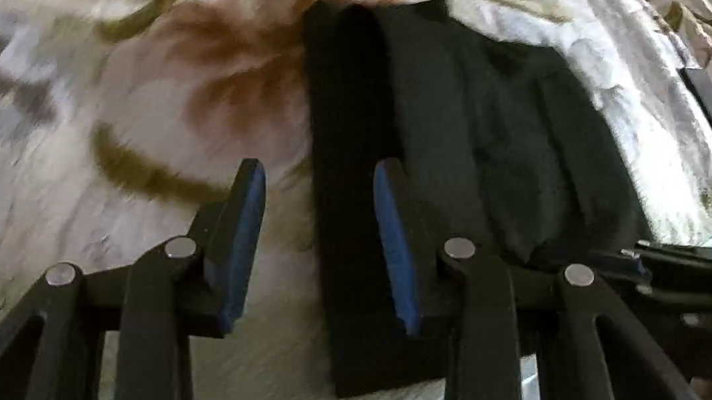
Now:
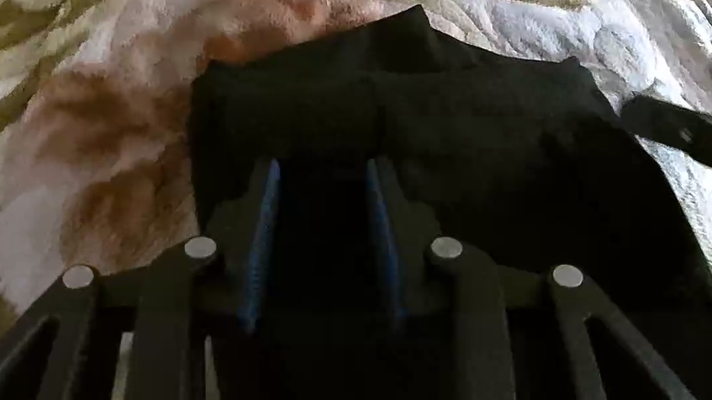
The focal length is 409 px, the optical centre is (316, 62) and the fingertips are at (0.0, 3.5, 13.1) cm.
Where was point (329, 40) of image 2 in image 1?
[385, 8]
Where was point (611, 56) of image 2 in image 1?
[582, 60]
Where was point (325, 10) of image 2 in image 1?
out of view
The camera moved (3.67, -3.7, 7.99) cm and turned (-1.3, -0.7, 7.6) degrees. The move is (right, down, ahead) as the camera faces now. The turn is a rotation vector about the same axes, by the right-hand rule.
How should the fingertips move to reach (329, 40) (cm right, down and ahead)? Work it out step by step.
Same point in image 1: (385, 8)
Lens distortion: small
With the camera's turn undone = (385, 8) rotated by (1.3, 0.7, -7.6) degrees = (382, -11)
Parallax in x = 382 - 329 = 53 px
Pixels from centre = 382 - 316 = 66 px
Depth = (focal length * move right - pixels from centre * move ahead) / parallax = (409 * 3.67 - 66 * 7.99) / 53 = (1501.03 - 527.34) / 53 = 973.69 / 53 = 18.4 cm
Right of the camera = (x - centre x) * depth / focal length = (329 - 316) * 18.4 / 409 = 0.6 cm
Down from the camera = (y - centre y) * depth / focal length = (40 - 62) * 18.4 / 409 = -1.0 cm
Offset = (right, down, depth) - fingertips = (0.6, -1.0, 18.4) - (0.0, 3.5, 13.1) = (0.6, -4.5, 5.3) cm
Between the fingers? no
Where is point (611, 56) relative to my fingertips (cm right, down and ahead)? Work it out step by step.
Same point in image 1: (582, 60)
Lens distortion: too large to triangulate
Depth by eye ~ 23.4 cm
Right of the camera ~ 20.9 cm
Down from the camera ~ -0.5 cm
Offset = (right, down, depth) - fingertips = (20.9, -0.5, 23.4) - (0.0, 3.5, 13.1) = (20.9, -4.0, 10.3) cm
Between the fingers? no
